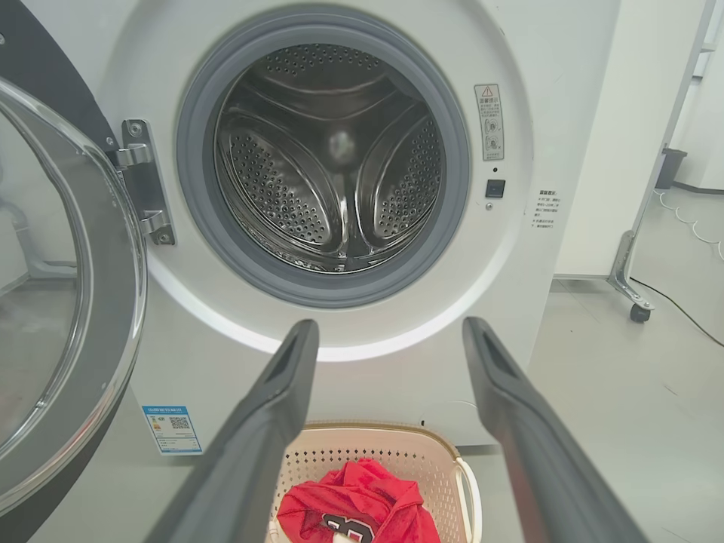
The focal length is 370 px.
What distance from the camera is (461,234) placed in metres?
0.447

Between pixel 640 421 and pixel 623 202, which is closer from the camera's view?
pixel 640 421

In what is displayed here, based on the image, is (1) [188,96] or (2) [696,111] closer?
(1) [188,96]

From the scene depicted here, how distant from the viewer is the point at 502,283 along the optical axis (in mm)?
458

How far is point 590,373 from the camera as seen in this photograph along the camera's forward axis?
841mm

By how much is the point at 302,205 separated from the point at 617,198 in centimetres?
93.4

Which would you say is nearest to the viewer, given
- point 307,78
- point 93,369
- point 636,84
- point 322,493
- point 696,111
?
point 93,369

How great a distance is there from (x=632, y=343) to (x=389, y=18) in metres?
1.027

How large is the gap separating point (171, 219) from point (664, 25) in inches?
46.21

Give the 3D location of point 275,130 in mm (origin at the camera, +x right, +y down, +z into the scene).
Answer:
(-159, -263, 708)

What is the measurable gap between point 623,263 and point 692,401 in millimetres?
481

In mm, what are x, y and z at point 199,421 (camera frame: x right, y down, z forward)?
(-242, 224, 552)

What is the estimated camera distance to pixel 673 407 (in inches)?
28.85

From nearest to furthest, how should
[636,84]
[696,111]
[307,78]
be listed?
[307,78]
[636,84]
[696,111]

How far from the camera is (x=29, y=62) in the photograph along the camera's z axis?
271mm

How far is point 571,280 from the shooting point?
121.0 cm

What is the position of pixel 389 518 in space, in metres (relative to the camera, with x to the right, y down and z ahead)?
(0.032, 0.286, 0.407)

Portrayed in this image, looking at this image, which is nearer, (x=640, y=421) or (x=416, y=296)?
(x=416, y=296)

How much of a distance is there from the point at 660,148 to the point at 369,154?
859mm

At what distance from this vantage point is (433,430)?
597 millimetres

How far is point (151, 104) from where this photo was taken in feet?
1.249

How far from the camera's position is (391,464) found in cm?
49.7

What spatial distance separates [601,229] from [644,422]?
0.622 metres
